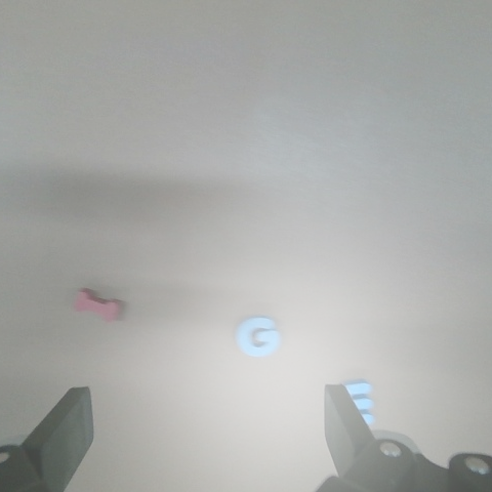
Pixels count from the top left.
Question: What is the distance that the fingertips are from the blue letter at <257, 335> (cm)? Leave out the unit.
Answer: 14.0

